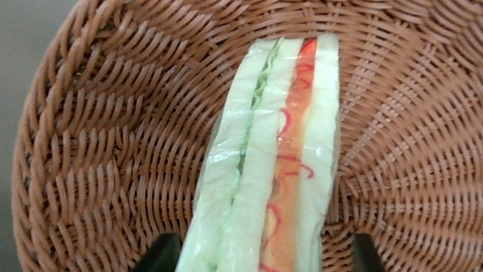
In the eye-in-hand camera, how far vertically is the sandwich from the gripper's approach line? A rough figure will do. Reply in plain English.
In the tool frame, the up-or-down offset from the tool line to the sandwich is 3 cm up.
